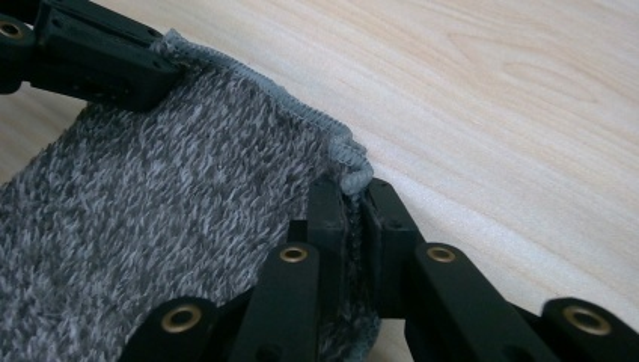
**From where this photo was taken, how far away is the puckered hem at 354,168? No need to be exact. Write numbers in words.**
nine centimetres

**How far away does the point at 345,222 sit from the point where this was shot? No need to be exact. Write numbers in words.**
eight centimetres

**Need depth of the point at 496,104 from the camera. No need to be exact. Write numbers in words.**
thirteen centimetres

**Depth estimate for the point at 157,46, please. No need to be exact. Write numbers in words.**
ten centimetres

**Let me check the distance from the point at 321,236 to the point at 620,225. No need to be exact. Write numbers in words.**
eleven centimetres

**the point at 620,225 further than 5 centimetres from cam**
yep

